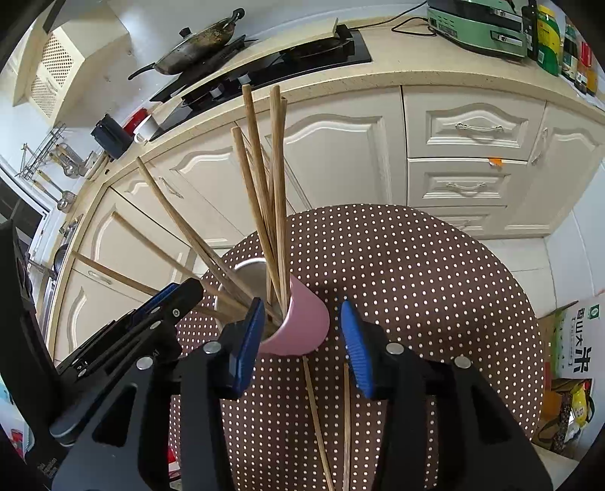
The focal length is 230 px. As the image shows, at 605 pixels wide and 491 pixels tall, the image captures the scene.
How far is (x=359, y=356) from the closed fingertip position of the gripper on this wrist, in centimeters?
5.3

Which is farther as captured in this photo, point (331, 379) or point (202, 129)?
point (202, 129)

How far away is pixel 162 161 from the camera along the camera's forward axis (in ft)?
2.136

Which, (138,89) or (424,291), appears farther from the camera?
(138,89)

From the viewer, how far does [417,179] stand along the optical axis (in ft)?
1.953

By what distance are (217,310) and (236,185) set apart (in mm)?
629

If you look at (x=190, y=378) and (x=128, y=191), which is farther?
(x=128, y=191)

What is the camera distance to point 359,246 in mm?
292

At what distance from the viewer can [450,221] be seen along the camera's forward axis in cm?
73.8

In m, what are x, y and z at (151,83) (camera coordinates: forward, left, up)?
(0.852, 0.835, 0.905)

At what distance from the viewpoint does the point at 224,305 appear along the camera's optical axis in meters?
0.197

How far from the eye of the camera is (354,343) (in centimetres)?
9.1

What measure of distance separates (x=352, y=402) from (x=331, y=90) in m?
0.521

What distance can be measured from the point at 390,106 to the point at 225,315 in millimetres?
496

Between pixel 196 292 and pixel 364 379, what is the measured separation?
124 millimetres

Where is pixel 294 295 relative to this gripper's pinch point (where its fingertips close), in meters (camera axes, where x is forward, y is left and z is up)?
(0.047, 0.007, -0.001)

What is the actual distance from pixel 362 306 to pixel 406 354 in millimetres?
188

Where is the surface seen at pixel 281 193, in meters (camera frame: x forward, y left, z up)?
(0.146, 0.013, 0.034)

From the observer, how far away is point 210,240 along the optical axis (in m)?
1.203

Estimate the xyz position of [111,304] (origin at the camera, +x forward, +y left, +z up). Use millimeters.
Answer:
(782, 875, -271)

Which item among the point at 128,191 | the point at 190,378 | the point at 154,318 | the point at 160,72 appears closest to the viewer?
the point at 190,378

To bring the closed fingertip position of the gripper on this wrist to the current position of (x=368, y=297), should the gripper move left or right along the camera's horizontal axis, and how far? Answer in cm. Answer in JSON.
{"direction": "right", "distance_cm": 7.6}

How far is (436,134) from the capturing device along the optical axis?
44.4cm

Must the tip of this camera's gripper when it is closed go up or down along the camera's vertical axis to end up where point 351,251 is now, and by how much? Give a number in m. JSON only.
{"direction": "up", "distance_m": 0.030}

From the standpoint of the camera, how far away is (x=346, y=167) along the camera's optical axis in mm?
610

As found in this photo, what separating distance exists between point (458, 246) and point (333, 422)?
0.831 feet

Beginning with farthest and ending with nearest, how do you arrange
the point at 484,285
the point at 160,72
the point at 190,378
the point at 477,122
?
1. the point at 160,72
2. the point at 477,122
3. the point at 484,285
4. the point at 190,378
